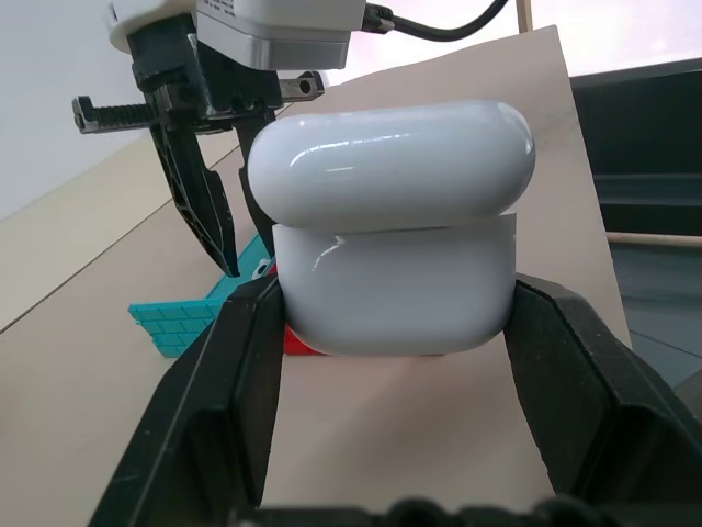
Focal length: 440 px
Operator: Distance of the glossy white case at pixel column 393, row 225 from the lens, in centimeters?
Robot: Close to 7.7 cm.
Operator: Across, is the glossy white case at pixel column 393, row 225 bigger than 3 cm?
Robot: Yes
